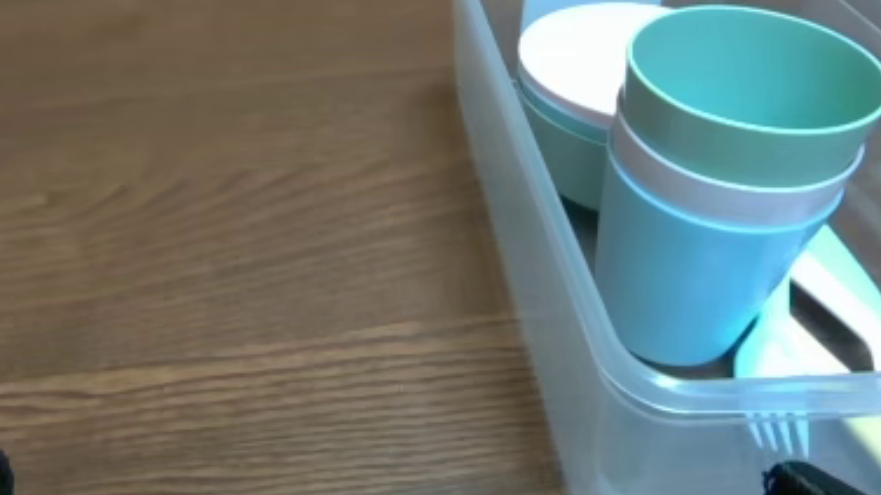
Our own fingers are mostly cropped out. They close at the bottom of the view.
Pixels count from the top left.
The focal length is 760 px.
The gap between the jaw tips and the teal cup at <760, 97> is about 9 inches.
